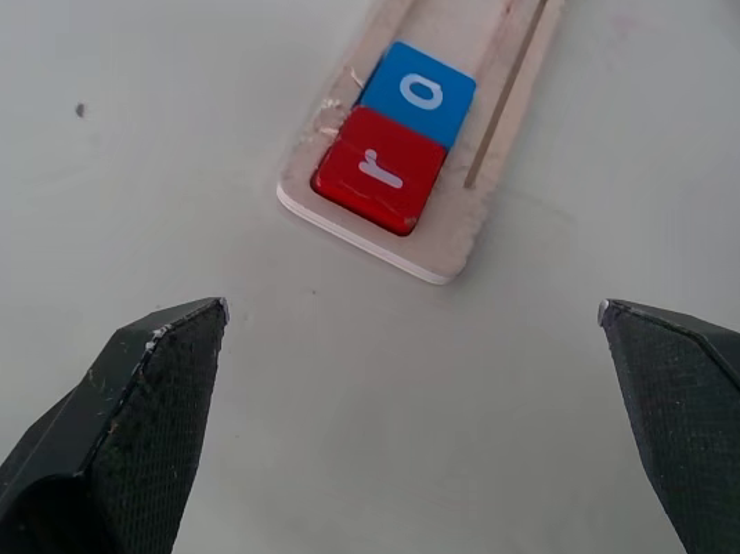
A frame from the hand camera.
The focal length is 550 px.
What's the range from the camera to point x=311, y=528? Approximately 12.3 cm.
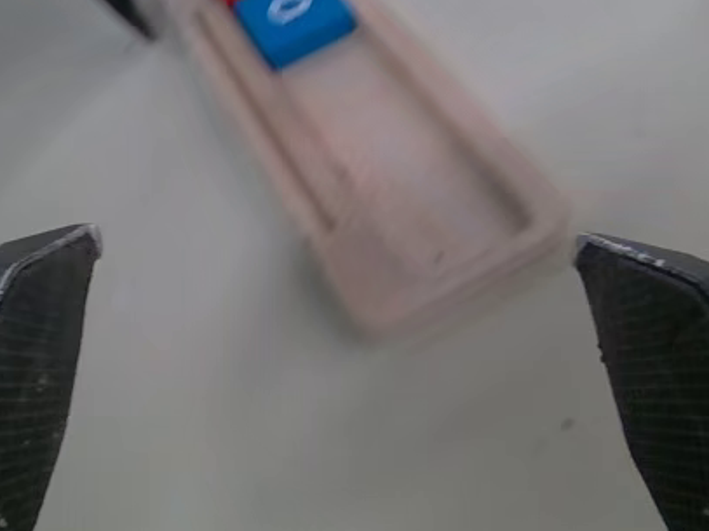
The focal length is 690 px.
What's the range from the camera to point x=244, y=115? Approximately 21.0 cm.
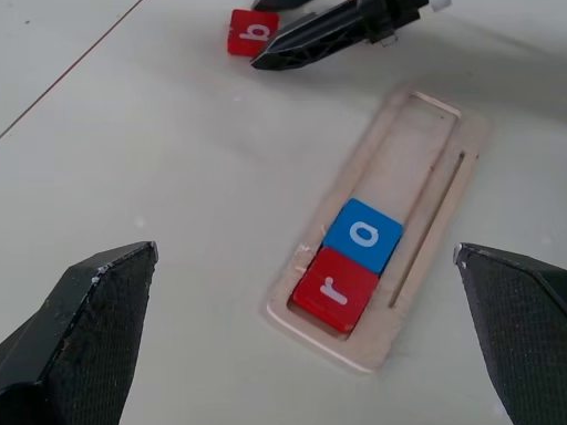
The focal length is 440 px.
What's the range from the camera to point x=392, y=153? Approximately 24.6 cm.
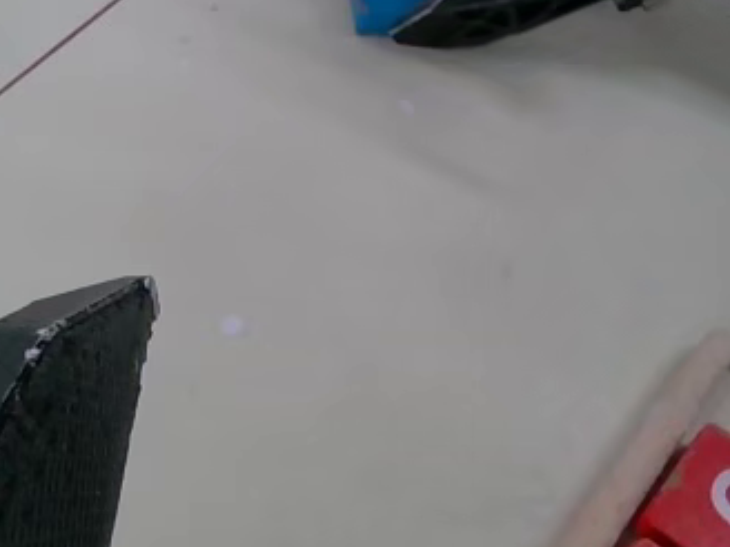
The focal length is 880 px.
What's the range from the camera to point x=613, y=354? Approximately 21.4 cm.
